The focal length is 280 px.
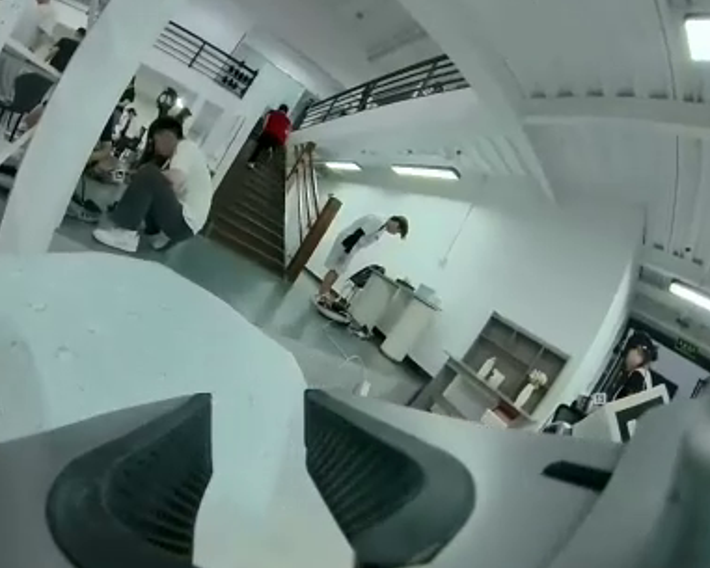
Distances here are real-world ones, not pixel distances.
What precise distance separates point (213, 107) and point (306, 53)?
2738 mm

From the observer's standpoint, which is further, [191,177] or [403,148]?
[403,148]

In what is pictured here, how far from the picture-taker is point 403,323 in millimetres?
3225

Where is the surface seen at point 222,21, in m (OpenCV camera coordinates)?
(-2.812, -6.713, 4.864)

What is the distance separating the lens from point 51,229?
2.711 ft

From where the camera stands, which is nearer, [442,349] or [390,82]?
[442,349]

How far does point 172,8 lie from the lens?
76.2 cm

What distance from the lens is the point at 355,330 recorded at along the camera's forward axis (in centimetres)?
325.0

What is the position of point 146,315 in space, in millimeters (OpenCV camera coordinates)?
(-342, 62, 386)

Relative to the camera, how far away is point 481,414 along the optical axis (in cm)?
261.7

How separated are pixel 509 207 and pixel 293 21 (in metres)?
6.600

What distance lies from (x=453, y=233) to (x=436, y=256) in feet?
1.168

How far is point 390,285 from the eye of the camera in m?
3.680

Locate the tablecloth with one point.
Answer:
(116, 349)

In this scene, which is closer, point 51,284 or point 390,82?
point 51,284

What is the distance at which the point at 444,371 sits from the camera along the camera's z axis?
9.582 feet

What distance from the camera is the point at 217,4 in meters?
4.522

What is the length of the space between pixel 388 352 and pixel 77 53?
11.431ft
